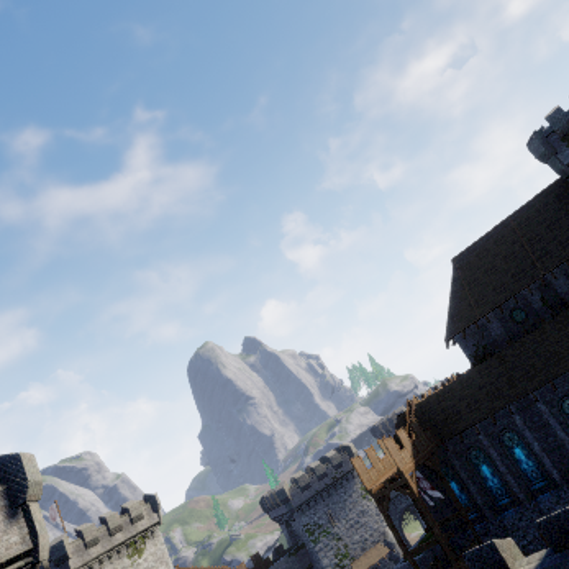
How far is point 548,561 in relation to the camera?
1698 centimetres

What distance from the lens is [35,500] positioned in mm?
22775

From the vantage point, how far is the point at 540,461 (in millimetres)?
37131

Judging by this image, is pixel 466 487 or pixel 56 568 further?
pixel 56 568

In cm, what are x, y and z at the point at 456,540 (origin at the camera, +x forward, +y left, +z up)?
(4115, -1291, -1832)

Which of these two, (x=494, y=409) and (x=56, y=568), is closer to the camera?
(x=494, y=409)

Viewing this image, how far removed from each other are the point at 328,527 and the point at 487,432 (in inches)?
1426

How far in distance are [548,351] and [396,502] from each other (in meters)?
46.0

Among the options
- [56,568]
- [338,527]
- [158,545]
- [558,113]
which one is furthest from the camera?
[338,527]

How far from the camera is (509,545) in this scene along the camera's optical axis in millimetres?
18779

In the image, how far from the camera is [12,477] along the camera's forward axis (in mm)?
22232

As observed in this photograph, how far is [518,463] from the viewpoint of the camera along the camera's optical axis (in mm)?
38144

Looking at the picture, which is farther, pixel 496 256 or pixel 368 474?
pixel 496 256

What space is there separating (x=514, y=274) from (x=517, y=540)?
1828 centimetres

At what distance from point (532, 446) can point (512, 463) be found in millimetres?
1944

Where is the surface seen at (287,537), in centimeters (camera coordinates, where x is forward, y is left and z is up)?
(7509, -88, -3232)

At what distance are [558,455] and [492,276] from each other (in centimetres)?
1319

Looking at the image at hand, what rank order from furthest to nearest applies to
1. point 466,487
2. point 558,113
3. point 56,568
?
point 56,568, point 466,487, point 558,113

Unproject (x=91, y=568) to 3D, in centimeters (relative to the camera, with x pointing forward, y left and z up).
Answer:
(5437, 1761, -2551)

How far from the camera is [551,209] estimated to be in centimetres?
3889

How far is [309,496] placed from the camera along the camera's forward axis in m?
69.4

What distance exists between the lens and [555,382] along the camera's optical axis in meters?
35.9

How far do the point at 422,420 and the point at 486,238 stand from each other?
15.7 metres
